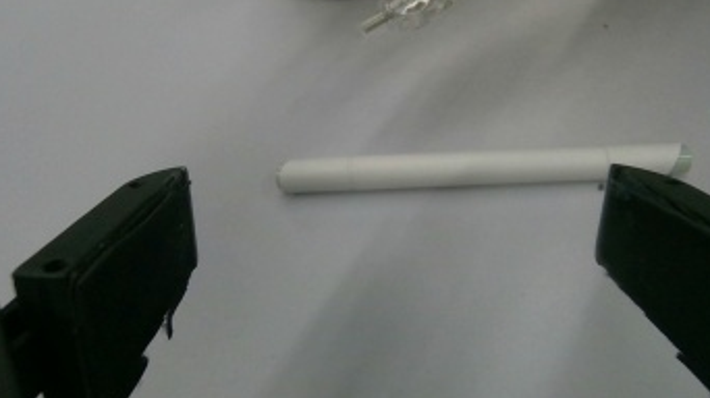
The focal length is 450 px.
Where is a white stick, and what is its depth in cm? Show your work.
Pixel: (478, 166)
Opposite edges: (276, 177), (689, 160)
Apparent span = √((689 - 276)² + (177 - 160)²) = 413 px
True span ≈ 14.5 cm
Depth = focal length × true span / apparent span = 450 × 14.5 / 413 = 15.8 cm
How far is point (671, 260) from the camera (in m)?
0.07
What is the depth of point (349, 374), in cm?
13.9
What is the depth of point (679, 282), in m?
0.07
